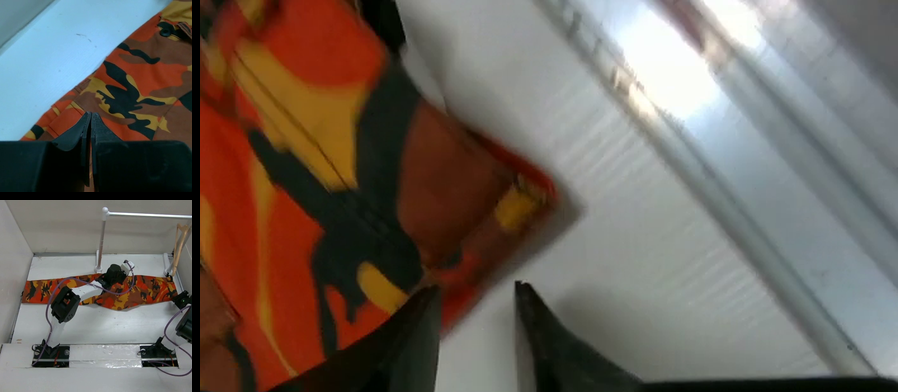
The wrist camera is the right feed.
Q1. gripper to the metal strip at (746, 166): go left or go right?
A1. right

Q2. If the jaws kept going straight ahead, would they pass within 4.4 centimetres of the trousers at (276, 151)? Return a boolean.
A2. False

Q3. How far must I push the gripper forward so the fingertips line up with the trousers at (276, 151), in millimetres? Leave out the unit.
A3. 51

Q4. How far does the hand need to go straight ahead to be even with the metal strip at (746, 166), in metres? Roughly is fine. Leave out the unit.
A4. 0.03

